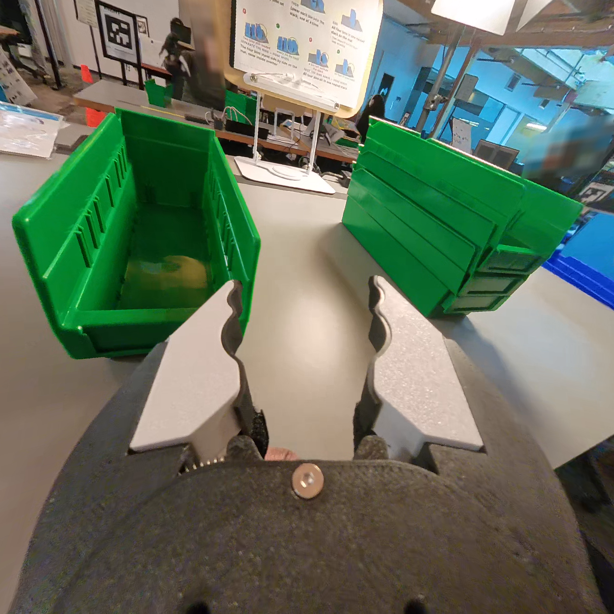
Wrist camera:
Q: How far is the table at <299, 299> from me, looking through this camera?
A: 28.5 centimeters
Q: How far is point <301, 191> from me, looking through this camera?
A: 57.5 centimeters
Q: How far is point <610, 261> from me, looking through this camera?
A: 69.5 centimeters
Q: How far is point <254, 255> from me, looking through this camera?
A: 15.2 centimeters
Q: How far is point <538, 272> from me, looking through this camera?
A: 58.2 centimeters
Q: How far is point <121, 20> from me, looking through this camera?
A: 189.4 centimeters
